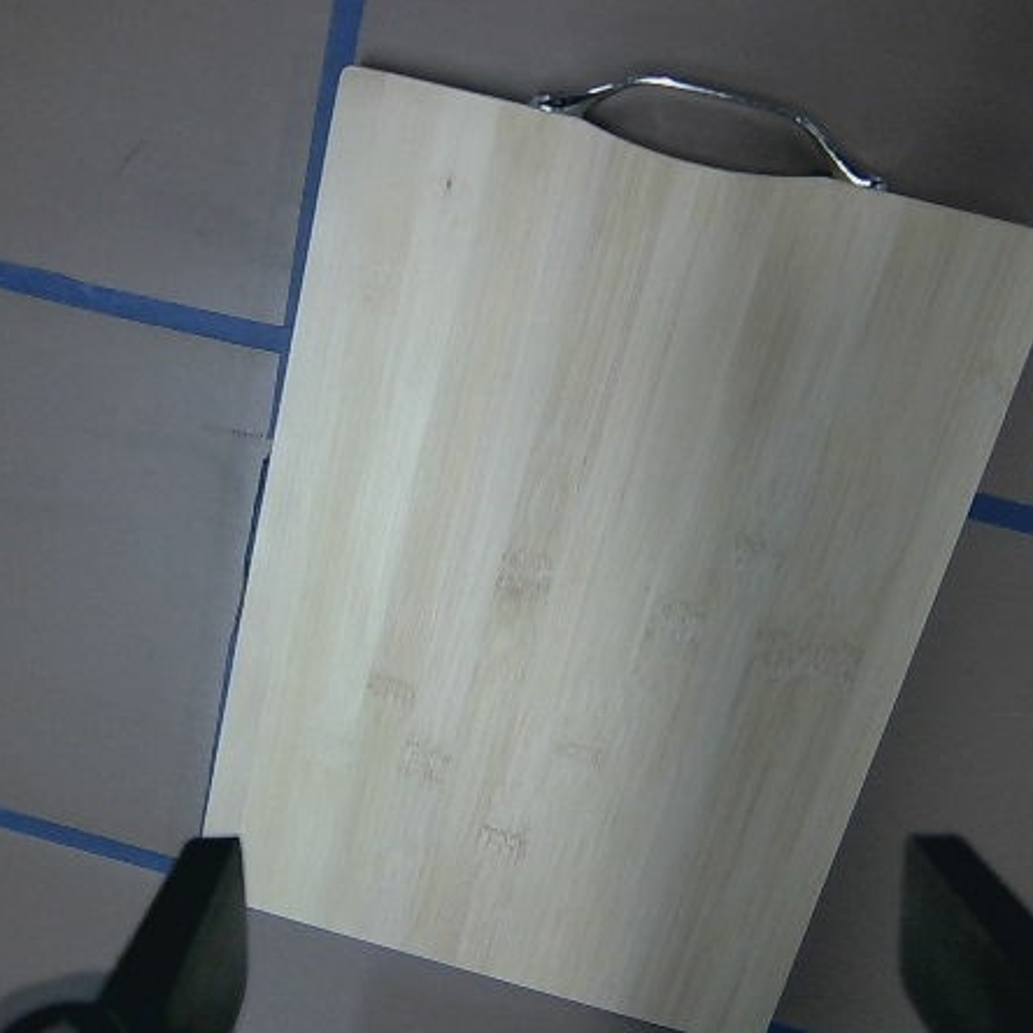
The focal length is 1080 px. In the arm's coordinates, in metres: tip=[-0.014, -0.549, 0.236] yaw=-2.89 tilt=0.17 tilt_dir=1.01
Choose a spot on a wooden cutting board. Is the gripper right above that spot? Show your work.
Wooden cutting board: pixel (638, 547)
Spot straight below the gripper: (600, 491)
Offset right in the image ≈ 0.013 m
Offset up in the image ≈ -0.020 m
Image right, in the arm's axes = (cos(yaw), sin(yaw)) = (cos(-2.89), sin(-2.89)) = (-0.969, -0.249)
Image up, in the arm's axes = (-sin(yaw), cos(yaw)) = (0.249, -0.969)
Move = offset right · image right + offset up · image up = 0.013 · (-0.969, -0.249) + (-0.020) · (0.249, -0.969) = (-0.018, 0.016) m
New position = tip + move = (-0.014, -0.549) + (-0.018, 0.016) = (-0.032, -0.533) m
Distance to move = √((-0.018)² + 0.016²) = 0.024 m
Lined up (within 0.02 m)? 0.024 ≥ 0.02, so no
